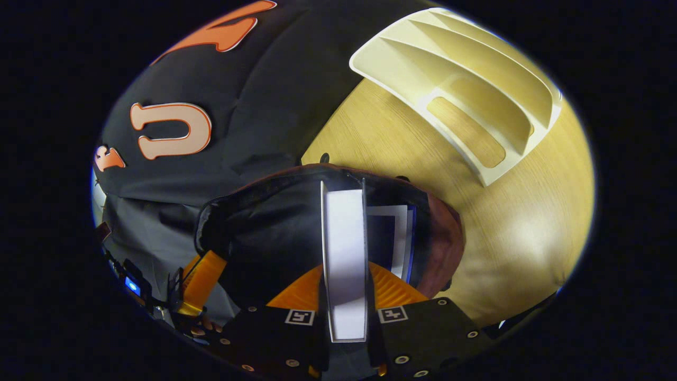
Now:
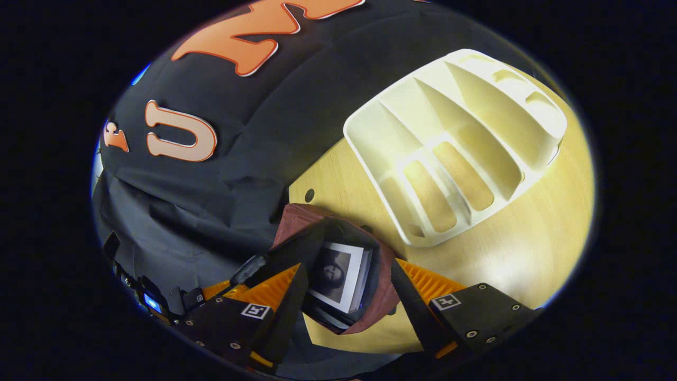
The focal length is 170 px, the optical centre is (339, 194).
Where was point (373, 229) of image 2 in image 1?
[410, 178]
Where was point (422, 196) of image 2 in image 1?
[455, 130]
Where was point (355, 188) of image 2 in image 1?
[375, 139]
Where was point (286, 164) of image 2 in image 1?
[292, 133]
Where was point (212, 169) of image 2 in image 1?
[214, 157]
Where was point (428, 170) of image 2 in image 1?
[452, 104]
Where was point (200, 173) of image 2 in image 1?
[202, 165]
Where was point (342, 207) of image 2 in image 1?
[365, 163]
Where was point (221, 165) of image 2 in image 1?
[222, 149]
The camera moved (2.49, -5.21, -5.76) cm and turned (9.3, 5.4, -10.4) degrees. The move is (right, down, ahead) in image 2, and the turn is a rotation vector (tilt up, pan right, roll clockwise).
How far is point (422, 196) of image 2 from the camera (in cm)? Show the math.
In image 1: (455, 130)
Lens distortion: too large to triangulate
Depth ≈ 30.8 cm
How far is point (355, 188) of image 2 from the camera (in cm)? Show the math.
In image 1: (375, 139)
Lens distortion: too large to triangulate
Depth ≈ 46.8 cm
